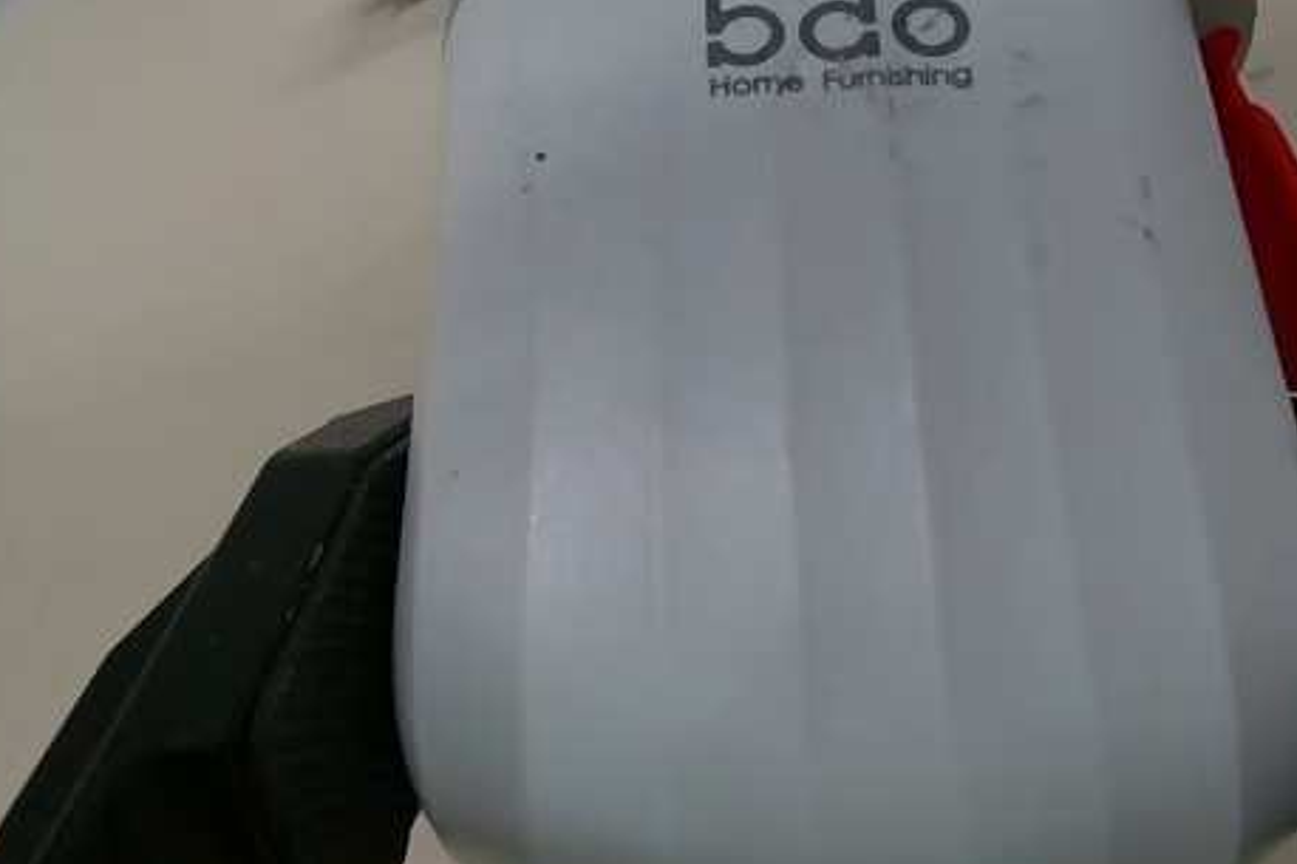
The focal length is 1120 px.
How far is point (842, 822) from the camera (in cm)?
6.1
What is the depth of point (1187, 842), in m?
0.06
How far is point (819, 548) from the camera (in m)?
0.07
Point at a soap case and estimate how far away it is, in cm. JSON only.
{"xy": [859, 471], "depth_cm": 6.6}
